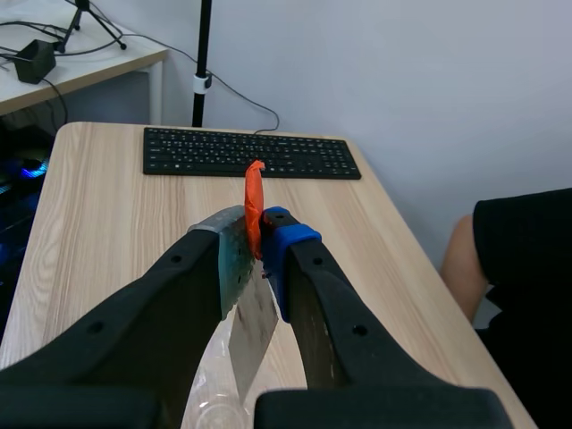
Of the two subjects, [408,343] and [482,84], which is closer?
[408,343]

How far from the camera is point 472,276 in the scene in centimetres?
59.2

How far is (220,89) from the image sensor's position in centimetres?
90.5

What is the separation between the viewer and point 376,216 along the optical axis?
0.652m

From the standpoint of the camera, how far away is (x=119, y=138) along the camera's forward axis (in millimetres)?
625

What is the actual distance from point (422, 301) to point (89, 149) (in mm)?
599

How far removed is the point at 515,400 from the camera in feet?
1.505

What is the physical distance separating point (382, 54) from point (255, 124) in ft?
1.205

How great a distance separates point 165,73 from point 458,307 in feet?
2.936

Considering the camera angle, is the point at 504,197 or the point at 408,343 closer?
the point at 408,343

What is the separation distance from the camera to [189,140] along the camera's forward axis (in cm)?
64.4

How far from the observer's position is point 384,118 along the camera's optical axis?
761mm

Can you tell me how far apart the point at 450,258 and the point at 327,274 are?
1.991ft

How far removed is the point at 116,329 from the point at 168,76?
1.012 metres

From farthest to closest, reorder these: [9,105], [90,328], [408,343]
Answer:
1. [9,105]
2. [408,343]
3. [90,328]

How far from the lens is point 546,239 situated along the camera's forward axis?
500 millimetres

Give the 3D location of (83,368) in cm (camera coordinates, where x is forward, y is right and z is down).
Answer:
(5.5, -3.3, 2.5)

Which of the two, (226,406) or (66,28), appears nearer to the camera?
(226,406)

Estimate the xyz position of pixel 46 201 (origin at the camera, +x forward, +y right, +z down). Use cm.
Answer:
(49.5, -35.2, -1.6)

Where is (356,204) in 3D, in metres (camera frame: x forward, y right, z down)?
(0.662, 0.122, -0.016)

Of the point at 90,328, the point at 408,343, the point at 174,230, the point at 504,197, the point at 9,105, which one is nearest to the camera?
the point at 90,328

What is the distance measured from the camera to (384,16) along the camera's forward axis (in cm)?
65.5

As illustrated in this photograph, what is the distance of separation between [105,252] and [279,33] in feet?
1.900
